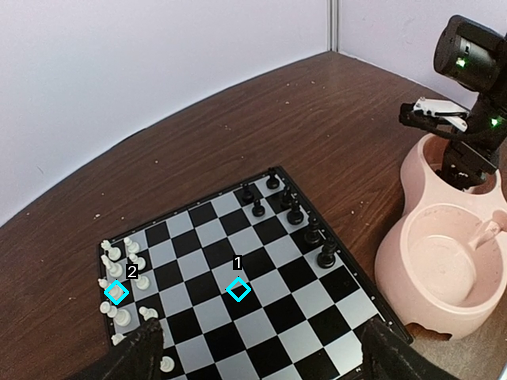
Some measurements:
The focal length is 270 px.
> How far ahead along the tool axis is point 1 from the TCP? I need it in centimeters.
13.7
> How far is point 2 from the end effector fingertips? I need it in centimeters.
23.9
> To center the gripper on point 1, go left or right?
left
